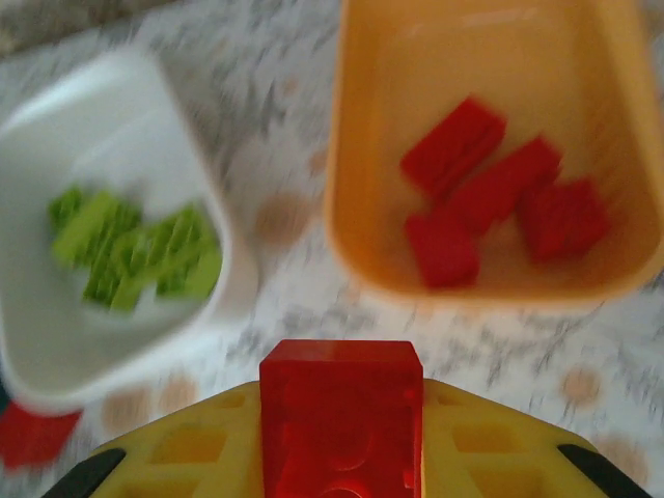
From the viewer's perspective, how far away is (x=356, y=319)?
262mm

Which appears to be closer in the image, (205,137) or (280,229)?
(280,229)

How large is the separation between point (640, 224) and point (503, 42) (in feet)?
0.58

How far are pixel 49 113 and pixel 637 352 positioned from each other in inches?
17.41

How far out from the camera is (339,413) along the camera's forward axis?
0.242ft

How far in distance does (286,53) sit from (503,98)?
18.8cm

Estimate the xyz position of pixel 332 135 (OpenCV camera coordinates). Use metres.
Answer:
(-0.001, -0.065, 0.233)

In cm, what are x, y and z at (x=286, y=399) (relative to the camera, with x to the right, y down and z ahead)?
(-0.9, 2.8, 7.5)

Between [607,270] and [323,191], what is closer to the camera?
[607,270]

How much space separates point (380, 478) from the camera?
7.2cm

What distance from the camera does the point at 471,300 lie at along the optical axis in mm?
184

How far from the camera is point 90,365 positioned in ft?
0.94

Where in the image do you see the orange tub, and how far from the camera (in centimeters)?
(358, 125), 27.1 centimeters

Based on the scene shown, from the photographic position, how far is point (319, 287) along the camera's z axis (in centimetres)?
27.6

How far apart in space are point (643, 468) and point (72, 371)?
339 mm

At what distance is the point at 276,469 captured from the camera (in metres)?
0.07

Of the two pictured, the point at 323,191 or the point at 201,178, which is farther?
the point at 323,191

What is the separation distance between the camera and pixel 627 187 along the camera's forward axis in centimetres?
20.8
